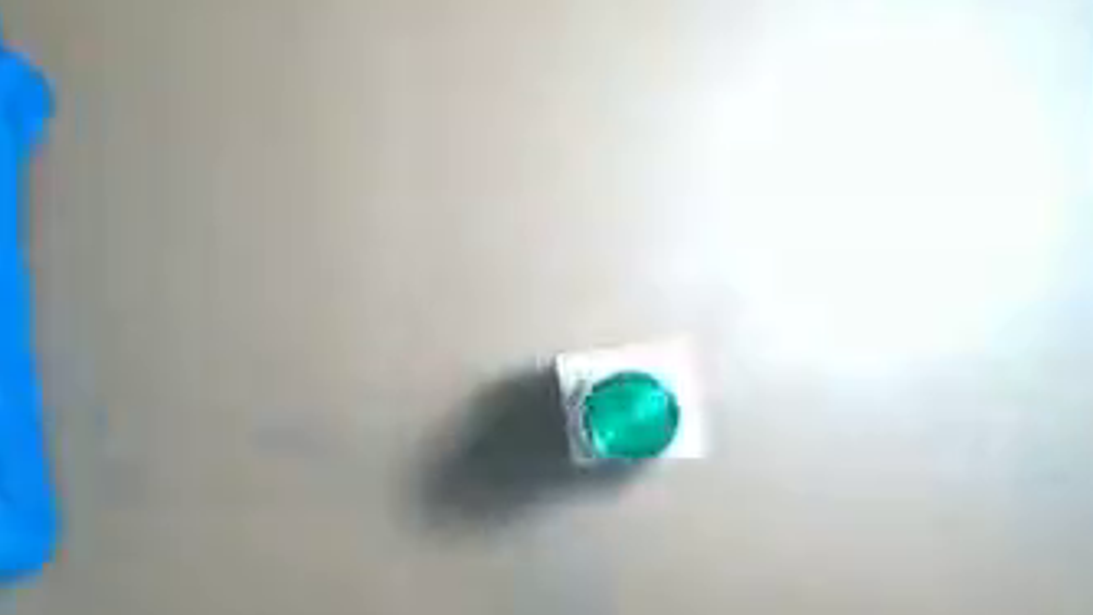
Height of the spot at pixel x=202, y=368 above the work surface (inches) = 0
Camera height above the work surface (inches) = 15
